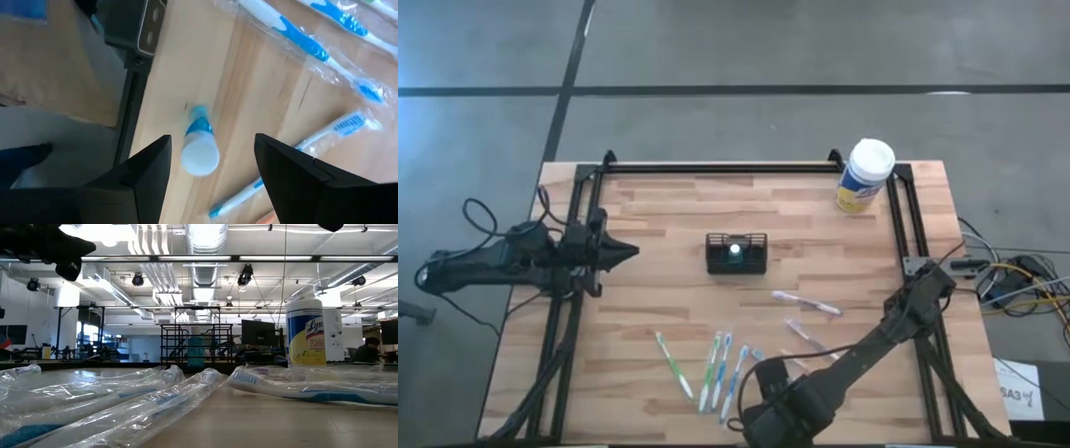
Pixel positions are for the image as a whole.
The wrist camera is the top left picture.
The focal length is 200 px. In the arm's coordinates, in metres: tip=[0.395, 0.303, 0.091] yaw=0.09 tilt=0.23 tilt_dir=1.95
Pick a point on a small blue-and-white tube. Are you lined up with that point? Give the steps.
Small blue-and-white tube: pixel (199, 147)
Going straight down, the gripper lands at: (217, 143)
Error right in the image: about -0.009 m
Error up in the image: about -0.002 m
Image right, in the arm's axes = (cos(yaw), sin(yaw)) = (cos(0.09), sin(0.09)) = (0.996, 0.090)
Image up, in the arm's axes = (-sin(yaw), cos(yaw)) = (-0.090, 0.996)
Move = error right * image right + error up * image up = -0.009 * (0.996, 0.090) + (-0.002) * (-0.090, 0.996) = (-0.009, -0.003) m
New position = tip + move = (0.395, 0.303) + (-0.009, -0.003) = (0.386, 0.300) m
Length of the move = sqrt((-0.009)^2 + (-0.003)^2) = 0.009 m
Lined up (within 0.02 m)? 0.009 < 0.02, so yes
